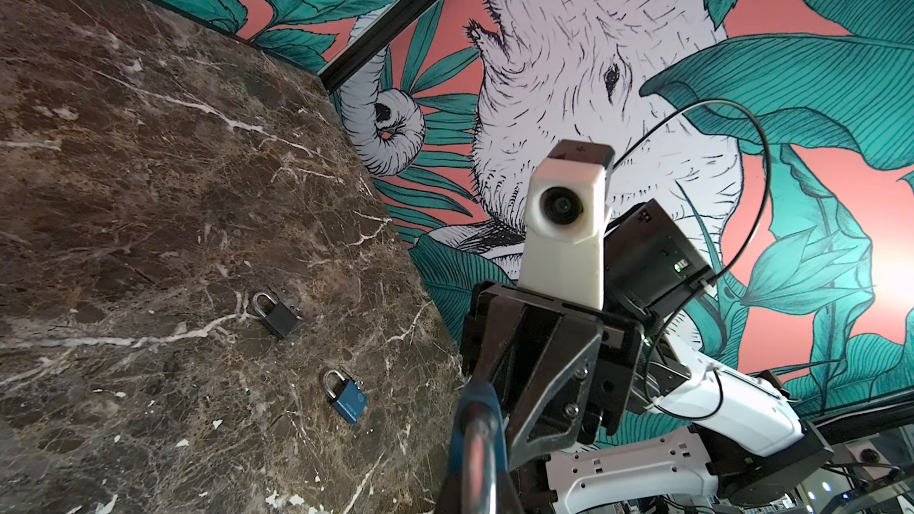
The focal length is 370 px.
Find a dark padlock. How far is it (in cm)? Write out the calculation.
Location: (280, 319)
Opposite edges: (253, 296), (292, 329)
Apparent span = sqrt((292 - 253)^2 + (329 - 296)^2) = 51 px
Actual span: about 5.3 cm
Depth = focal length * actual span / apparent span = 370 * 5.3 / 51 = 38.5 cm
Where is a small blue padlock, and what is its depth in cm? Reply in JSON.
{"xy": [349, 400], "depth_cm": 43.2}
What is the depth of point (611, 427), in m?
0.214
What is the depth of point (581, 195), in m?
0.175
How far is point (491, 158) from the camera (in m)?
0.740
